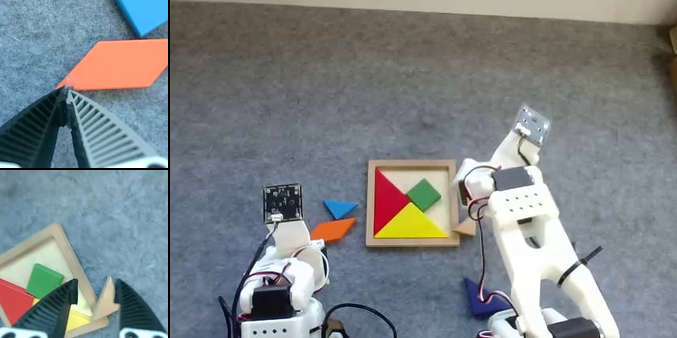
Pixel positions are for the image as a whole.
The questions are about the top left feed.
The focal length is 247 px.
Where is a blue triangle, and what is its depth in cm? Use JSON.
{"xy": [147, 9], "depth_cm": 13.0}
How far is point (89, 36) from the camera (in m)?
0.138
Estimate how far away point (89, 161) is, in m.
0.078
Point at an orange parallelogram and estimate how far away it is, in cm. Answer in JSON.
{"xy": [125, 64], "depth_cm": 12.7}
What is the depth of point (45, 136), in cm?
9.4
